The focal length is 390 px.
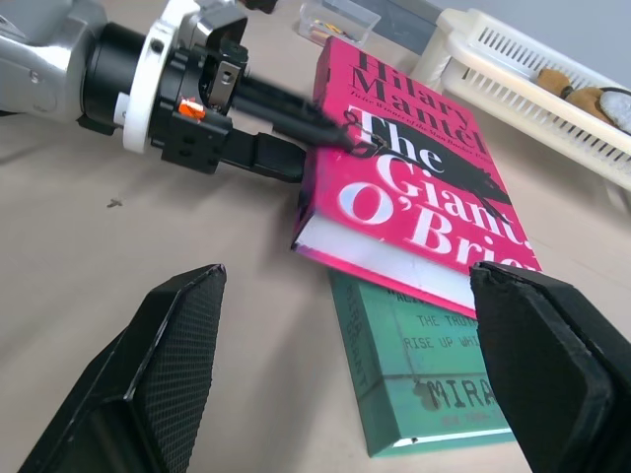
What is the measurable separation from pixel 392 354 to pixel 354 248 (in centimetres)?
5.8

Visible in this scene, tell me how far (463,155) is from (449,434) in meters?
0.205

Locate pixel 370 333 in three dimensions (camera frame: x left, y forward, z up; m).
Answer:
(-0.032, 0.203, -0.052)

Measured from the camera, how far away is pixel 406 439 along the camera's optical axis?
17.3 cm

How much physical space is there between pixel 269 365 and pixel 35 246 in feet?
0.450

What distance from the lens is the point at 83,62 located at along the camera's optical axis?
174 mm

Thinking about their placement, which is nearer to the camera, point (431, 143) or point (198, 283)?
point (198, 283)

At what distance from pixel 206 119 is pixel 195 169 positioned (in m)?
0.033

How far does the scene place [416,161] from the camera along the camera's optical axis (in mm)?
258

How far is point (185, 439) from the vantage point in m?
0.073

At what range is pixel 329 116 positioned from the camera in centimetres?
22.6

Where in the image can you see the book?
[414, 176]

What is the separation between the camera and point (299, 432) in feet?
0.609

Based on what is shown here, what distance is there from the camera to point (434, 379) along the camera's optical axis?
19.6 centimetres

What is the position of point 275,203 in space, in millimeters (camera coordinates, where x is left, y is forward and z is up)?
(25, 287, 24)

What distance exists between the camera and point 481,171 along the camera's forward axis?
0.294 m

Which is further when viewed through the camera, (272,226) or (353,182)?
(272,226)

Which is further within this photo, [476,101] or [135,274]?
[476,101]
